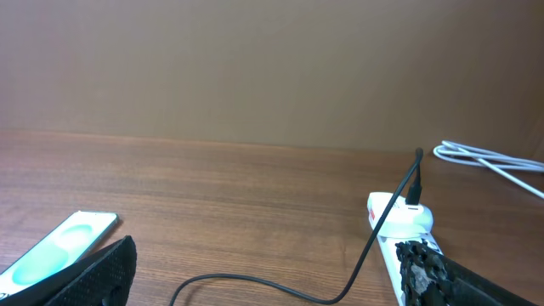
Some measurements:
the phone left or right of hand = Left.
the phone depth along approach from the jaw tips = 0.19 meters.
